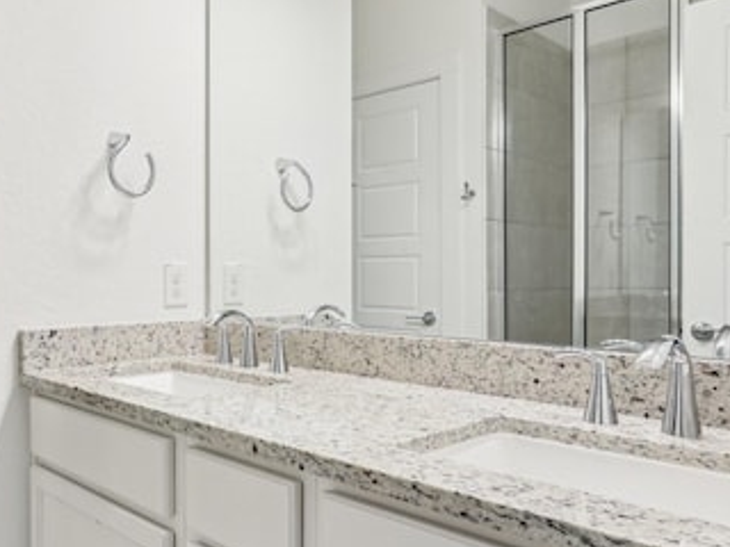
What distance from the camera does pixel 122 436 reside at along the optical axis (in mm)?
1221

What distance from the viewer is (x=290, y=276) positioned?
1.87m

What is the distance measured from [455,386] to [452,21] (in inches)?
30.2

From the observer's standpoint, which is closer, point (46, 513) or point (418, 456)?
point (418, 456)

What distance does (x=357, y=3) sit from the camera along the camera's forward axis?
1.74 m

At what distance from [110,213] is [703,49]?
4.12 ft

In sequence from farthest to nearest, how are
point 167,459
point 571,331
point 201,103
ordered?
point 201,103 > point 571,331 > point 167,459

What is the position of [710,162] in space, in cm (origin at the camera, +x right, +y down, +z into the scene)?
(51, -17, 121)

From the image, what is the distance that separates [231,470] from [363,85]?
1028 mm

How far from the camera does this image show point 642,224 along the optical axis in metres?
1.28

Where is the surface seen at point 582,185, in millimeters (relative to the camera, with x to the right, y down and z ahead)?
(370, -155, 1342)

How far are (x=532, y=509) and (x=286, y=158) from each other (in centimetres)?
134

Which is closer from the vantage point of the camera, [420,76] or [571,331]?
[571,331]

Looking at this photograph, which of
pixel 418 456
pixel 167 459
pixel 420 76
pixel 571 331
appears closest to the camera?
pixel 418 456

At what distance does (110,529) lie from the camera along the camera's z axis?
1.25 m

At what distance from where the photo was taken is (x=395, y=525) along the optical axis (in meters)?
0.85

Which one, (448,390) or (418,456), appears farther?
(448,390)

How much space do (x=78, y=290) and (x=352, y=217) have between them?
0.69m

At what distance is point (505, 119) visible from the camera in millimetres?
1446

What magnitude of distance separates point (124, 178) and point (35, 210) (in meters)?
0.27

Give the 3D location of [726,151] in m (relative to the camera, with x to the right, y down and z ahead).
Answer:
(0.53, -0.18, 1.19)

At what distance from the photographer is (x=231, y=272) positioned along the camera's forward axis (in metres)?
1.94

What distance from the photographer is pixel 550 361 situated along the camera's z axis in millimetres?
1355
